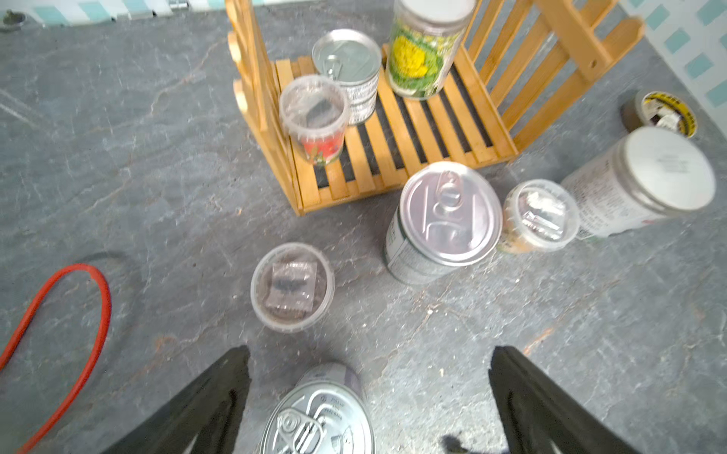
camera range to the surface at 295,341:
25.6 cm.
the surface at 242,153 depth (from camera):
32.1 cm.
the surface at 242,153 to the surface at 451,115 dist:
28.2 cm.
